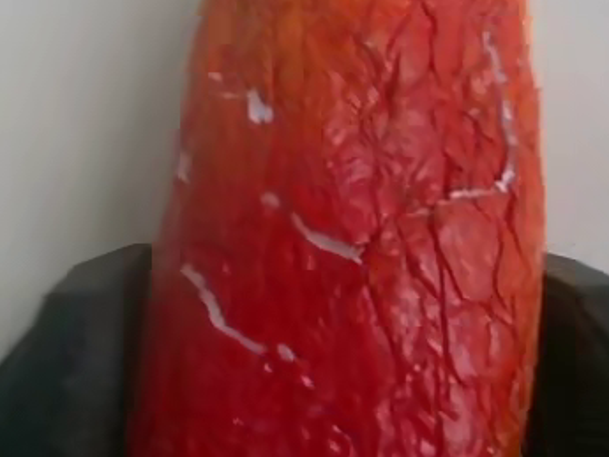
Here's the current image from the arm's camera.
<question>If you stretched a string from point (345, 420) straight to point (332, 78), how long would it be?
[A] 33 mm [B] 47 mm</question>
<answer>A</answer>
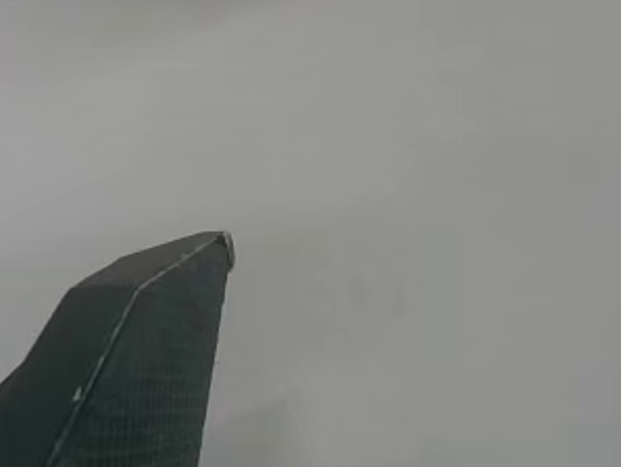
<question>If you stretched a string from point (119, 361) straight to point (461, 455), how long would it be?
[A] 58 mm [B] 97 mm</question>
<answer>A</answer>
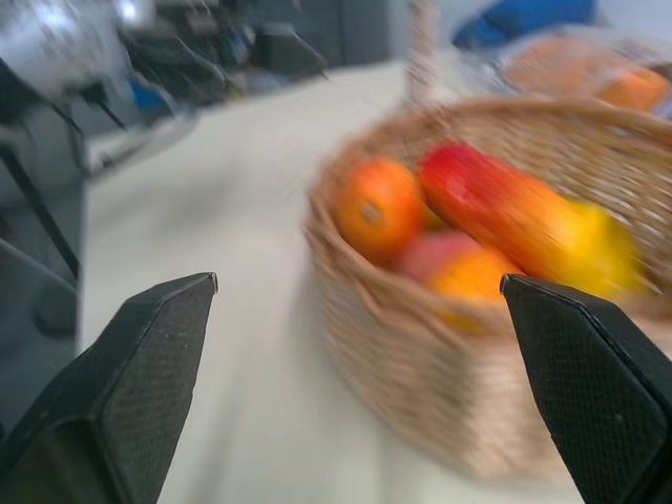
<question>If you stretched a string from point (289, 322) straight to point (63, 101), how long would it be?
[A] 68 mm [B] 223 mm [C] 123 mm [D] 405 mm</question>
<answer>B</answer>
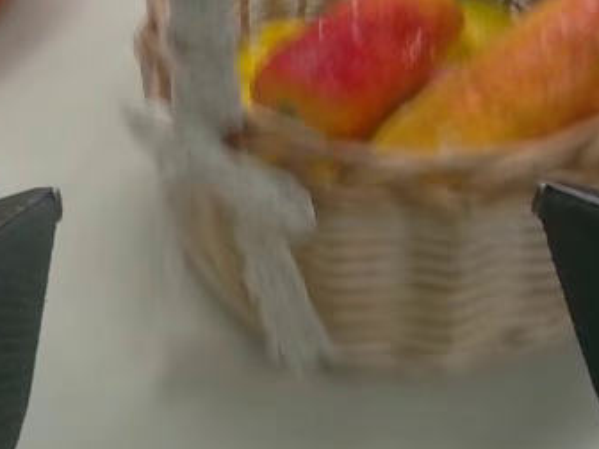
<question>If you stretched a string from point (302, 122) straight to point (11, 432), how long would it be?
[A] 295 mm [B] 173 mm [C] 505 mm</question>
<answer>B</answer>
